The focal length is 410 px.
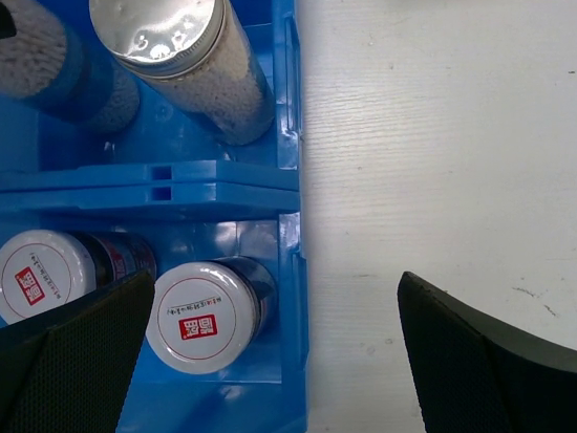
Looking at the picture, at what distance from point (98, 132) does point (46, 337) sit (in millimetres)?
281

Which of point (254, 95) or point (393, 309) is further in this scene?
point (393, 309)

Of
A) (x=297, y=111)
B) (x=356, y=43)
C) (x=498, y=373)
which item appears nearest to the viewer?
(x=498, y=373)

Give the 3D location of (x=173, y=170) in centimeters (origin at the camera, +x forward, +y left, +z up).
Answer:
(21.1, 5.9, 2.3)

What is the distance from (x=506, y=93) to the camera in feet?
0.98

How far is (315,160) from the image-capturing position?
1.032ft

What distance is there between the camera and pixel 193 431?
23.1 centimetres

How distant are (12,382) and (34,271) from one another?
18.4 centimetres

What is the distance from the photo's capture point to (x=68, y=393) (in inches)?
3.69

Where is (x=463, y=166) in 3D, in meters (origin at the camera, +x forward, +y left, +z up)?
(0.300, -0.127, 0.037)

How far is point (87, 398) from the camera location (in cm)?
10.2

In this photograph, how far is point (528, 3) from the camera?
11.85 inches

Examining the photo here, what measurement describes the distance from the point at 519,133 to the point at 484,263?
9.7cm

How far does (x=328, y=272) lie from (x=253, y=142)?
11.5 centimetres

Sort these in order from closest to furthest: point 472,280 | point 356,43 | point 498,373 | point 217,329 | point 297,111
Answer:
point 498,373 → point 217,329 → point 297,111 → point 472,280 → point 356,43

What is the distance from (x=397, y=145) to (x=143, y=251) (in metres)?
0.20

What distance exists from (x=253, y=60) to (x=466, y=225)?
0.19 metres

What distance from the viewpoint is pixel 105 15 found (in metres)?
0.18

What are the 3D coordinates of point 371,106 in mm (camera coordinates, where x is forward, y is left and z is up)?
(312, -63, 82)

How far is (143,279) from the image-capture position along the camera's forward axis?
5.61 inches

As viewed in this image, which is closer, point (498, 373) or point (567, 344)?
point (498, 373)

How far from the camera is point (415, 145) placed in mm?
305

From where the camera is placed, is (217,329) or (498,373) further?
(217,329)
